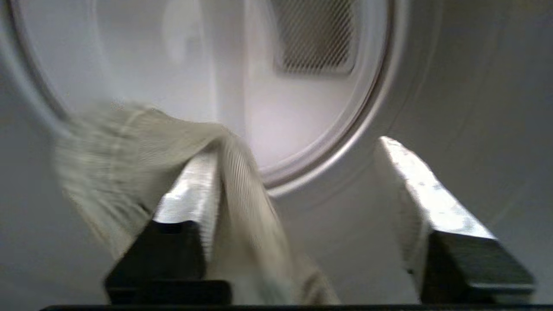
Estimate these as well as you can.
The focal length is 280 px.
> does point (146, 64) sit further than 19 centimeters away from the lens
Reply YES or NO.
YES
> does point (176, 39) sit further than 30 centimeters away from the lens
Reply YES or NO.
YES
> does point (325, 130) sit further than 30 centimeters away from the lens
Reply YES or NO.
YES
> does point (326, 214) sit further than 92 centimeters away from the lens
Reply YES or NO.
NO
